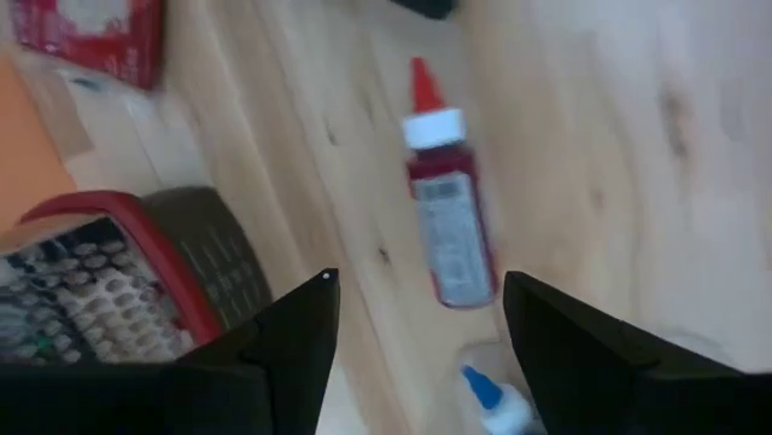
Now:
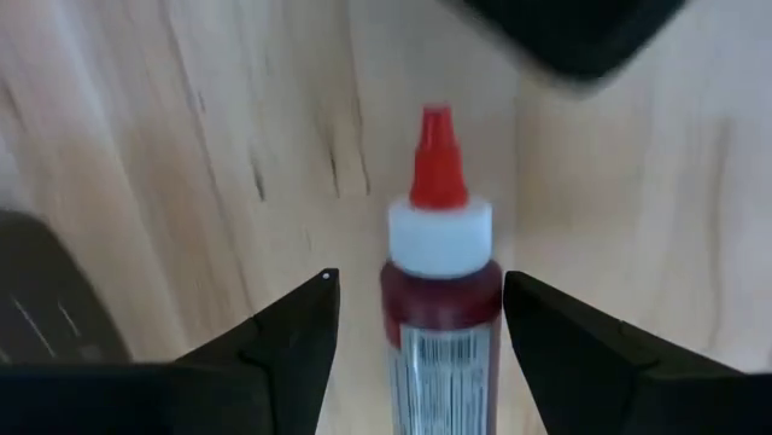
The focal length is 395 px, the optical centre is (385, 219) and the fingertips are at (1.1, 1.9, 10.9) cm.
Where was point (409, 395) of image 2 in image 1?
[431, 231]
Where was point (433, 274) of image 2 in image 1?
[431, 145]
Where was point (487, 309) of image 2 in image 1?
[462, 164]
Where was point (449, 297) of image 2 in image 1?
[441, 156]
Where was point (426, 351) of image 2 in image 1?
[430, 193]
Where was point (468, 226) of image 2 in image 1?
[445, 115]
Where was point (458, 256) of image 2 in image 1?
[444, 132]
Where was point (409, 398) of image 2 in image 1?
[431, 233]
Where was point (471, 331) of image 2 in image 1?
[457, 178]
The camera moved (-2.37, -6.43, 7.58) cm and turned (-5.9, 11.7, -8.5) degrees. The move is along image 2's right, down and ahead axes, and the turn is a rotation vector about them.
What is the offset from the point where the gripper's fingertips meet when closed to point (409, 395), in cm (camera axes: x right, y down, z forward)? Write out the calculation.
Match in image 1: (431, 231)
Lens distortion: small
With the camera's turn undone = (431, 231) rotated by (5.9, -11.7, 8.5) degrees = (351, 191)
Parallax in y = 191 - 395 = -204 px
Pixels from centre = 191 - 219 = -28 px
Depth = (focal length * move down - pixels from centre * move ahead) / parallax = (395 * (-6.43) - (-28) * 7.58) / (-204) = (-2539.85 - (-212.24)) / (-204) = -2327.61 / (-204) = 11.4 cm
Right of the camera = (x - centre x) * depth / focal length = (409 - 385) * 11.4 / 395 = 0.7 cm
Down from the camera = (y - centre y) * depth / focal length = (395 - 219) * 11.4 / 395 = 5.1 cm
From the fingertips = (right, down, depth) - fingertips = (0.7, 5.1, 11.4) - (1.1, 1.9, 10.9) = (-0.4, 3.2, 0.5) cm
Between the fingers? no
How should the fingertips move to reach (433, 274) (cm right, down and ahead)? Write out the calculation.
Match in image 1: (431, 145)
Lens distortion: small
With the camera's turn undone = (431, 145) rotated by (5.9, -11.7, 8.5) degrees = (364, 104)
Parallax in y = 104 - 274 = -170 px
Pixels from centre = 104 - 219 = -115 px
Depth = (focal length * move down - pixels from centre * move ahead) / parallax = (395 * (-6.43) - (-115) * 7.58) / (-170) = (-2539.85 - (-871.7)) / (-170) = -1668.15 / (-170) = 9.8 cm
Right of the camera = (x - centre x) * depth / focal length = (433 - 385) * 9.8 / 395 = 1.2 cm
Down from the camera = (y - centre y) * depth / focal length = (274 - 219) * 9.8 / 395 = 1.4 cm
From the fingertips = (right, down, depth) - fingertips = (1.2, 1.4, 9.8) - (1.1, 1.9, 10.9) = (0.1, -0.5, -1.1) cm
Between the fingers? yes
